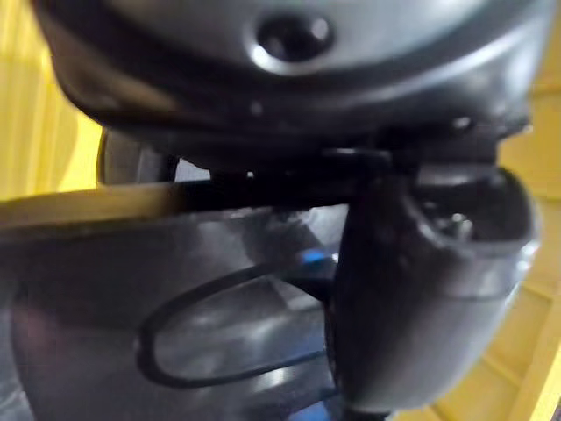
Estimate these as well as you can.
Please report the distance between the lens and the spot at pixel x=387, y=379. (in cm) Roughly 6.3 centimetres.
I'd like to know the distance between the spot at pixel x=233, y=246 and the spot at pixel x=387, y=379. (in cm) Best guess: 5.2 centimetres.
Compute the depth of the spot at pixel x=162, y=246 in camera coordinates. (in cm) Looks like 6.9 centimetres.
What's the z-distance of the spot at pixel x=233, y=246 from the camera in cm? 7.5 centimetres, roughly.
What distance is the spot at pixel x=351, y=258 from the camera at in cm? Roughly 6.5 centimetres.
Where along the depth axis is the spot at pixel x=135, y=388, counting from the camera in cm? I'd say 8.0 centimetres.
